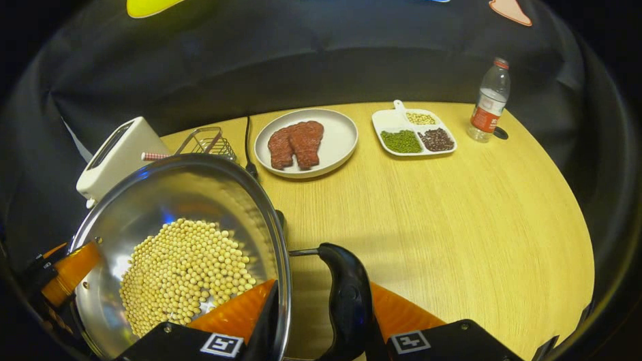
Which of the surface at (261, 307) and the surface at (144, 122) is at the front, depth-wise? the surface at (261, 307)
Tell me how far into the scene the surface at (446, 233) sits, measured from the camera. 27.3 cm
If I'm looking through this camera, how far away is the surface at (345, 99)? 53.3 cm
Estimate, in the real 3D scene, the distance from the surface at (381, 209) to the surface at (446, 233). 11.0 cm
